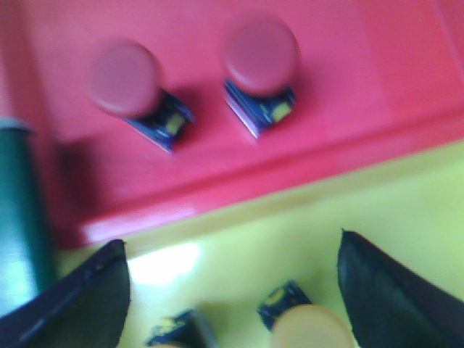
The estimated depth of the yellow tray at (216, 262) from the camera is 24cm.
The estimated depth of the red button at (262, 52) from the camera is 18cm.
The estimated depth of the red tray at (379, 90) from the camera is 26cm.
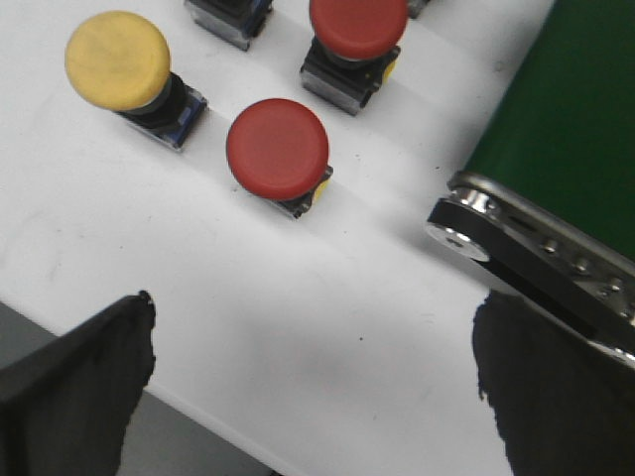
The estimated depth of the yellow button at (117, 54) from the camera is 18cm.
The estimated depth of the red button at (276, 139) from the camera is 18cm.
